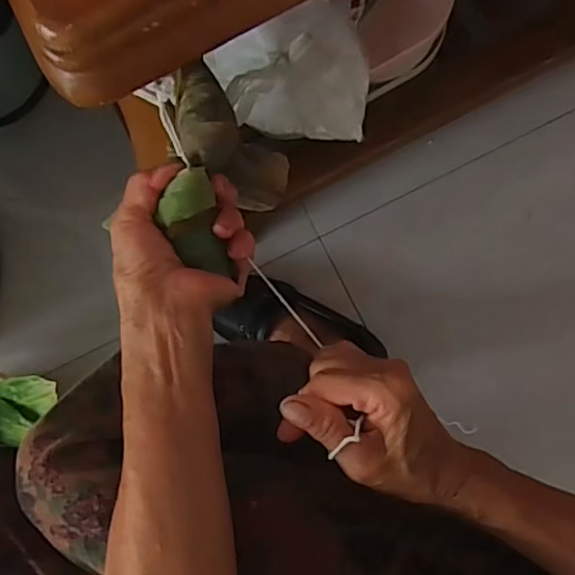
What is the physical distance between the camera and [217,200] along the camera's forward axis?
0.36 metres

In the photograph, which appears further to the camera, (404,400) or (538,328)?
(538,328)

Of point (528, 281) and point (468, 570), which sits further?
point (528, 281)

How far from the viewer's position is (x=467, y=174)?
0.76 metres

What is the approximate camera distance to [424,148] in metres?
0.76

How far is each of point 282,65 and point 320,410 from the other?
1.201 feet

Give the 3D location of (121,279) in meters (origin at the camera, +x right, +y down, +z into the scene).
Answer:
(-0.096, -0.004, 0.332)

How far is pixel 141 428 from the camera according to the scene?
298 mm

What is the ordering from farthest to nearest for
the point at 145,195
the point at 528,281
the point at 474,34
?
the point at 528,281 → the point at 474,34 → the point at 145,195

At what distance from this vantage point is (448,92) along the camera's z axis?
676 mm

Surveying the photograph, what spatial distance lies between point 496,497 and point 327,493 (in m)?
0.10

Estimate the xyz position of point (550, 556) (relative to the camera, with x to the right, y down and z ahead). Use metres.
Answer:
(0.138, 0.141, 0.302)

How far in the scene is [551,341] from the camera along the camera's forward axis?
29.87 inches

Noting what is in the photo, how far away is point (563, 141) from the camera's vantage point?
726 mm

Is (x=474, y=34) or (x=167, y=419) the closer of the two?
(x=167, y=419)

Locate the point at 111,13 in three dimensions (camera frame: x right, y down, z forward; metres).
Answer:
(-0.086, -0.134, 0.294)

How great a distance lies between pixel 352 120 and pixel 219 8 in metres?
0.29

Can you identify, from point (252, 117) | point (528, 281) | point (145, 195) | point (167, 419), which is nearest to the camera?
point (167, 419)

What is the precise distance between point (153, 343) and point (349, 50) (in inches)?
15.04

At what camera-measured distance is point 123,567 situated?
270 millimetres

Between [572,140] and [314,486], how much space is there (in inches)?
22.67

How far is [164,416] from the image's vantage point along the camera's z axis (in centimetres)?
30.0

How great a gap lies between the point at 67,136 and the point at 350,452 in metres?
0.74
